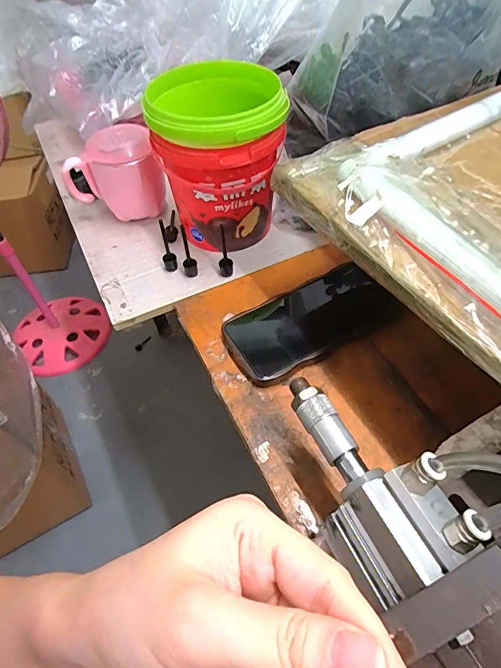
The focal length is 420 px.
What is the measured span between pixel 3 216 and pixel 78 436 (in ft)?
2.351

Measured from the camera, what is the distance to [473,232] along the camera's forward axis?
0.267 meters

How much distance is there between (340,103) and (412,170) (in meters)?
0.135

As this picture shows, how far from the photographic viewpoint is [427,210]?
0.274 metres

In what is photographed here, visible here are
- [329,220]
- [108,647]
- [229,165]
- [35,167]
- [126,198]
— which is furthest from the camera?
[35,167]

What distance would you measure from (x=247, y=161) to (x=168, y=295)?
0.155 m

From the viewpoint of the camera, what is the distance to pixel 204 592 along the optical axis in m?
0.135

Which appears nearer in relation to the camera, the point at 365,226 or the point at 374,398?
the point at 365,226

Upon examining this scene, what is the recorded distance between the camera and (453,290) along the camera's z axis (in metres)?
0.244

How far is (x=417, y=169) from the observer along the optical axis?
0.311m

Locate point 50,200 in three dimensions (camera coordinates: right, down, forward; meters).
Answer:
(-0.647, -0.431, 1.372)

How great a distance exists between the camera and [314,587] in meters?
0.139

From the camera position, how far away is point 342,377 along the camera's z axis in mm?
369

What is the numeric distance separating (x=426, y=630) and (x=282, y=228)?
1.382ft

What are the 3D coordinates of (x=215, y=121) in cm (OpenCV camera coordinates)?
(-2.9, -17.9, 35.6)

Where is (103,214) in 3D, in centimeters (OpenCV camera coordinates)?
(-18.6, -15.1, 53.7)

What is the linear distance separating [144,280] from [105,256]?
0.065 m

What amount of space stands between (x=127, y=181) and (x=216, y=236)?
122 millimetres

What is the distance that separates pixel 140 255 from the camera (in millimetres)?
487

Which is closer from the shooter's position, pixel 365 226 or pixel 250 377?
pixel 365 226

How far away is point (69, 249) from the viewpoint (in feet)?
5.110

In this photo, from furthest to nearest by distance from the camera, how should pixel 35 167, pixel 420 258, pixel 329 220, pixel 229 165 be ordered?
1. pixel 35 167
2. pixel 229 165
3. pixel 329 220
4. pixel 420 258

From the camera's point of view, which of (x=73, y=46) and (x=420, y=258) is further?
(x=73, y=46)
